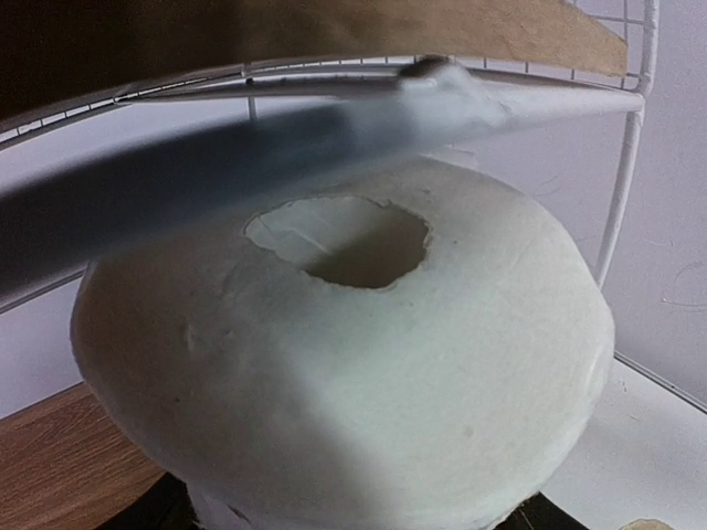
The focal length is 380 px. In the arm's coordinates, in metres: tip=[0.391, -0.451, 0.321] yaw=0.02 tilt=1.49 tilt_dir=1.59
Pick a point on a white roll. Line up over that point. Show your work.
White roll: pixel (371, 353)
Where the gripper would land: (345, 528)
Error right in the picture: about 0.006 m
Error up in the picture: about -0.013 m (as if seen from straight overhead; perspective puts the point's pixel above the landing spot)
Picture right, in the arm's axes = (cos(yaw), sin(yaw)) = (cos(0.02), sin(0.02)) = (1.000, 0.020)
Picture up, in the arm's axes = (-sin(yaw), cos(yaw)) = (-0.020, 1.000)
Move = error right * picture right + error up * picture up = 0.006 * (1.000, 0.020) + (-0.013) * (-0.020, 1.000) = (0.006, -0.013) m
Goal = tip + move = (0.391, -0.451) + (0.006, -0.013) = (0.397, -0.464) m
Length of the move = sqrt(0.006^2 + (-0.013)^2) = 0.014 m
Lined up before moving (within 0.02 m)? 0.014 < 0.02, so yes
